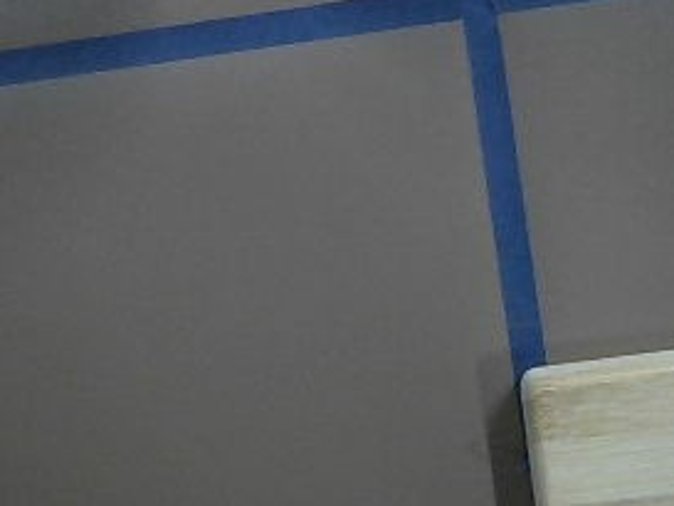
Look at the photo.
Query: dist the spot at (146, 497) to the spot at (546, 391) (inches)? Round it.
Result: 5
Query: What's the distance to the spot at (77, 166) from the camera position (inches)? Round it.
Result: 13
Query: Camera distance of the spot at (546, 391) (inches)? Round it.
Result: 12
